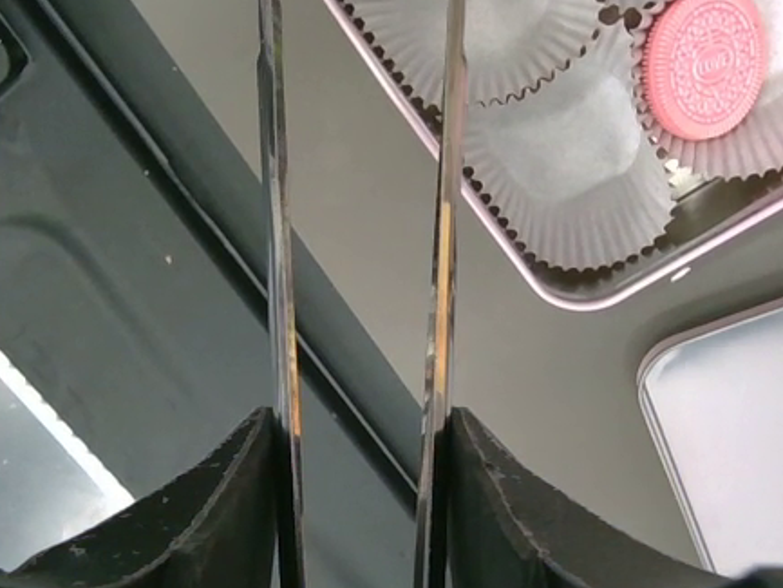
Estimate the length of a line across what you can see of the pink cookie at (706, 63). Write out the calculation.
Real size ≈ 3.5 cm
Edge pixels: (644, 63), (765, 63)
Size in the image = 765 - 644 = 121 px
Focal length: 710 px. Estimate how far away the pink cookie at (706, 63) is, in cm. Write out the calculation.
Depth = focal length * real size / size in the image = 710 * 3.5 / 121 = 20.5 cm
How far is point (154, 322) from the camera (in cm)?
30.8
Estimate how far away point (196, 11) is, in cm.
25.4
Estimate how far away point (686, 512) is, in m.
0.307
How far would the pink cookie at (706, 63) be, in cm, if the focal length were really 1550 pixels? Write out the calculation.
Depth = focal length * real size / size in the image = 1550 * 3.5 / 121 = 44.8 cm
